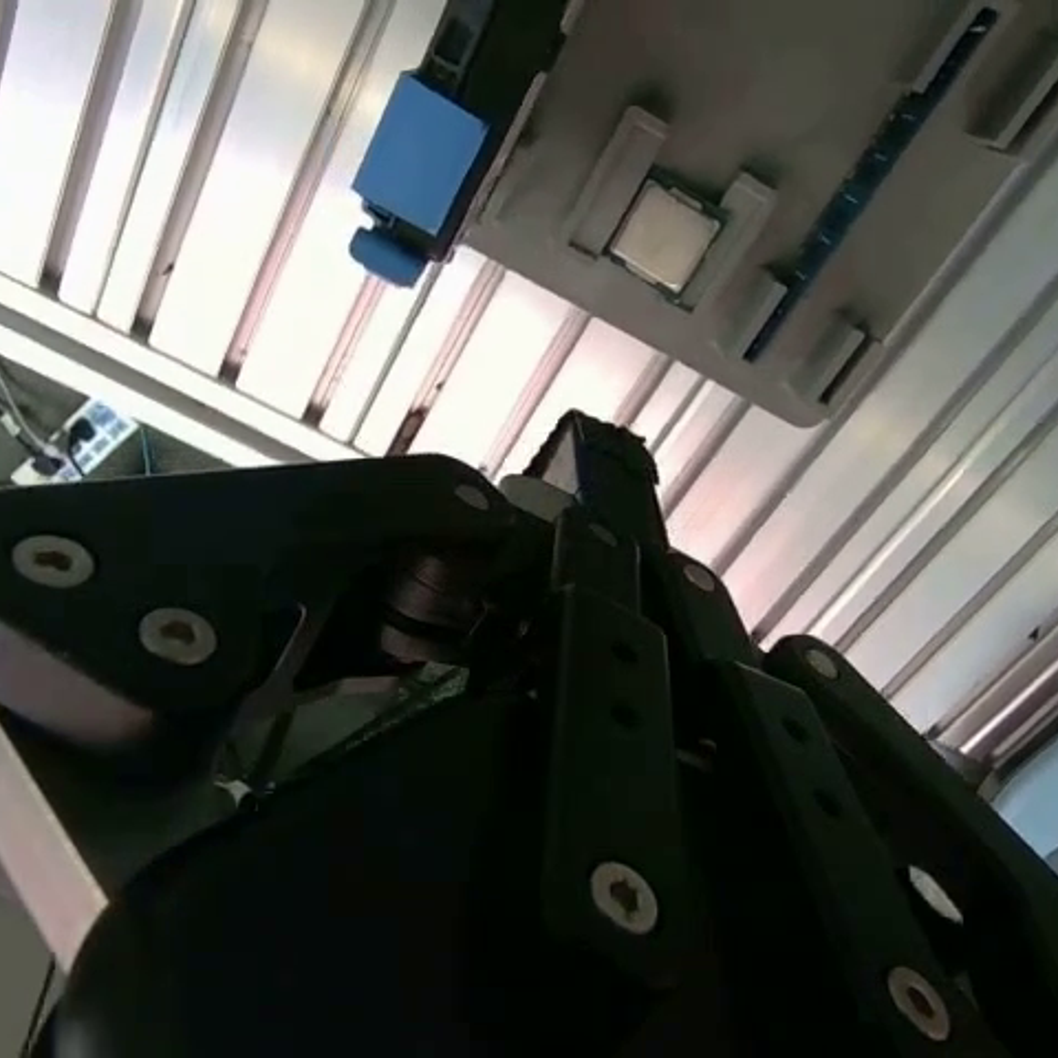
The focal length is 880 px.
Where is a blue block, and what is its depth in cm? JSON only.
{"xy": [424, 148], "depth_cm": 18.4}
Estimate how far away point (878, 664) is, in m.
0.445
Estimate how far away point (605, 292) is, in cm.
34.8
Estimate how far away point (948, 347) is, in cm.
36.4
